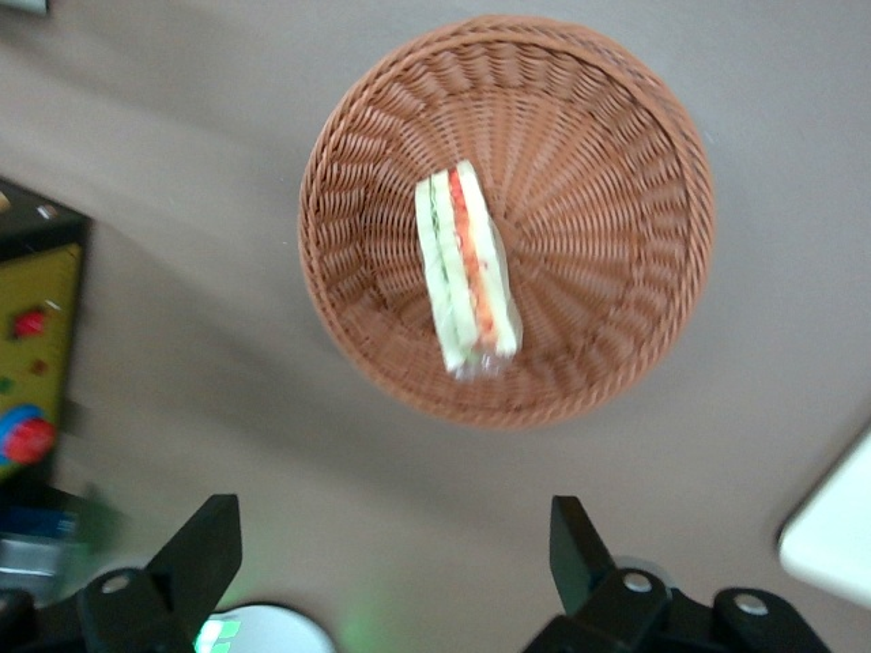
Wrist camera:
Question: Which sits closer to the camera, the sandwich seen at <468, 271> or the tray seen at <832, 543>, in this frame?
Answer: The sandwich

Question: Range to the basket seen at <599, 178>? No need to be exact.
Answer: 15 inches

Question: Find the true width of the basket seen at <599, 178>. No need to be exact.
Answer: 11 inches

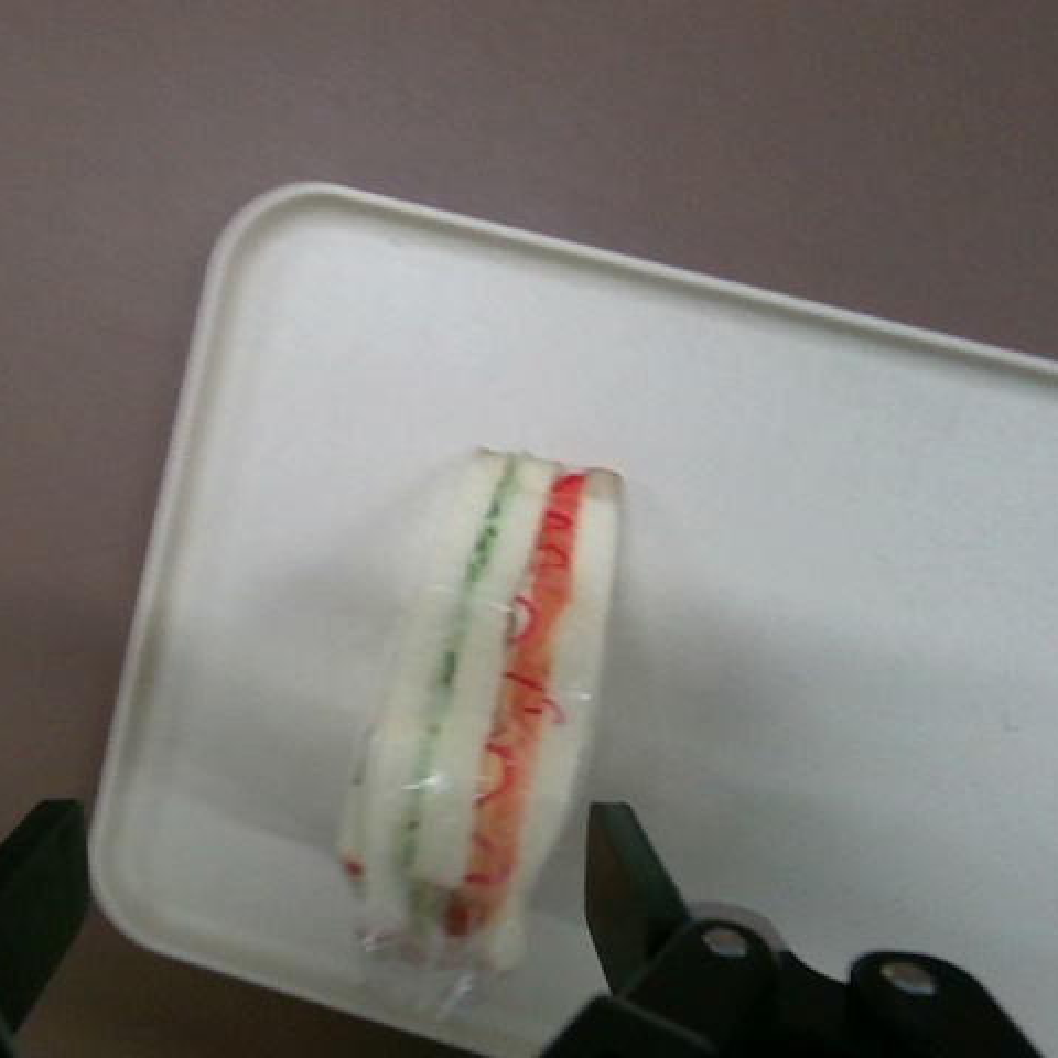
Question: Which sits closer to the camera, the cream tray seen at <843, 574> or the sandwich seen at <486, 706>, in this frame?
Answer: The sandwich

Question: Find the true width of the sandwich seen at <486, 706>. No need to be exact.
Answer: 2 inches

